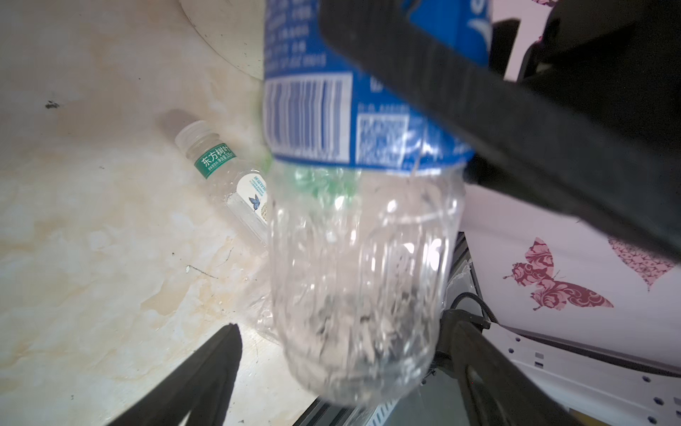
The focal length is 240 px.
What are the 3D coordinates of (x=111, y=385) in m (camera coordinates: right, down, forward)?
(-0.212, 0.155, 0.216)

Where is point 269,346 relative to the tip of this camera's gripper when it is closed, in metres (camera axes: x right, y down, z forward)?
(-0.096, 0.122, 0.212)

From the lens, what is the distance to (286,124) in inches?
2.36

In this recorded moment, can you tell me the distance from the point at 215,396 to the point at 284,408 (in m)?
0.299

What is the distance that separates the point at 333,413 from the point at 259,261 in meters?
0.241

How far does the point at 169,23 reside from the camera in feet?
0.905

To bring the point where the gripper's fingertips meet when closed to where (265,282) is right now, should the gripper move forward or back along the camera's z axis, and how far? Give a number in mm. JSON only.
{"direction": "forward", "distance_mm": 217}

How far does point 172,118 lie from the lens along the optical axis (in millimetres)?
268

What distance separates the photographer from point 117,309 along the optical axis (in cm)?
22.4

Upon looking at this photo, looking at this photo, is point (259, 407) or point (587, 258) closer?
point (259, 407)

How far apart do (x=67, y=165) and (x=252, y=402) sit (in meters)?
0.300

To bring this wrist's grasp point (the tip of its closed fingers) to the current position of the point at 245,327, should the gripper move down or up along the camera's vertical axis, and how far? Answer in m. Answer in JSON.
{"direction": "down", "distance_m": 0.092}

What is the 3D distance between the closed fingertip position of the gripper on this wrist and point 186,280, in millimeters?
240

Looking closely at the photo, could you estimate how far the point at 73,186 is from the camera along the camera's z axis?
21.5 centimetres

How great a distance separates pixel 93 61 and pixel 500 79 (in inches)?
13.79

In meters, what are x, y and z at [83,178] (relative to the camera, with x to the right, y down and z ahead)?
(-0.241, -0.021, 0.219)

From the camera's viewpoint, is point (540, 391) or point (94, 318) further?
point (94, 318)

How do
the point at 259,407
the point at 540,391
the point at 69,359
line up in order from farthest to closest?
the point at 259,407 → the point at 69,359 → the point at 540,391

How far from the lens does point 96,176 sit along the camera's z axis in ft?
0.737

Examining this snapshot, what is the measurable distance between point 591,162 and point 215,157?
11.03 inches

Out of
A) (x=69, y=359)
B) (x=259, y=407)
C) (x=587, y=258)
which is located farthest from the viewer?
(x=587, y=258)

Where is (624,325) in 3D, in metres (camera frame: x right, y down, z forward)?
(0.569, 0.234, 0.482)

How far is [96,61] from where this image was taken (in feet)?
0.764

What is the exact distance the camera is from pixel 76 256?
21.1 centimetres

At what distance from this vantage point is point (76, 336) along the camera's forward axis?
20.6cm

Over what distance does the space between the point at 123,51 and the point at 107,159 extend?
0.109 m

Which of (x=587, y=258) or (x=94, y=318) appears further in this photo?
(x=587, y=258)
